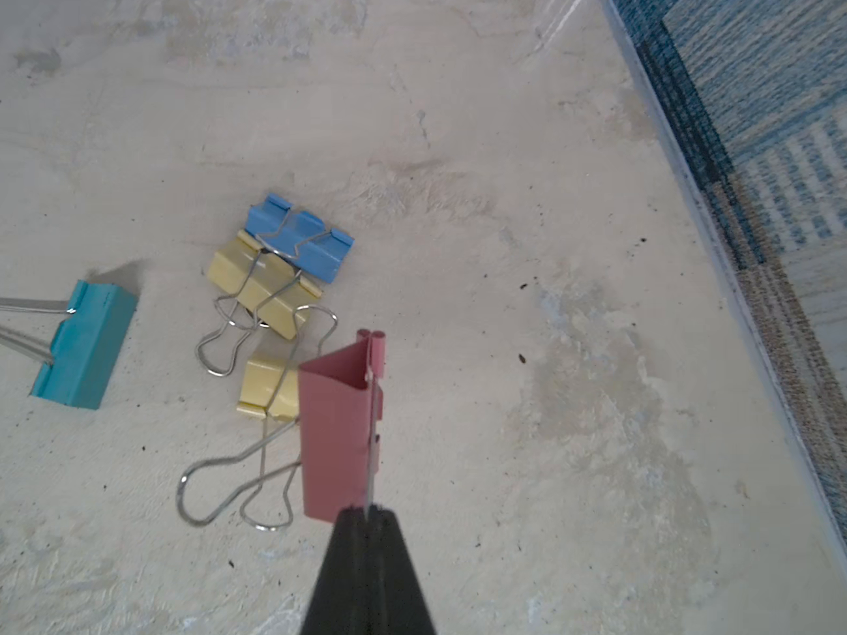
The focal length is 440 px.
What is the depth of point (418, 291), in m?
0.244
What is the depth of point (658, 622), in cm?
21.8
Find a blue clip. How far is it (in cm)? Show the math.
Position in the image: (297, 236)
Endpoints: (250, 208), (341, 262)
Span in the image = sqrt((341 - 250)^2 + (262 - 208)^2) = 106 px
True span: about 5.2 cm
Depth = focal length * true span / span in the image = 440 * 5.2 / 106 = 21.6 cm
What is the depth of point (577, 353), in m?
0.251
